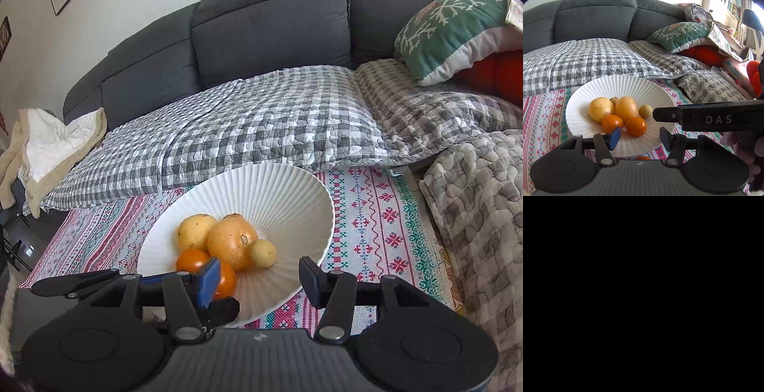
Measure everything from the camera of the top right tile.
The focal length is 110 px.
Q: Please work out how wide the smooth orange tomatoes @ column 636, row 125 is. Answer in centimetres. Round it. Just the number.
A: 3
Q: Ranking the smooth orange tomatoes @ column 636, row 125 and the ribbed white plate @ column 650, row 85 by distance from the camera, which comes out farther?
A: ribbed white plate
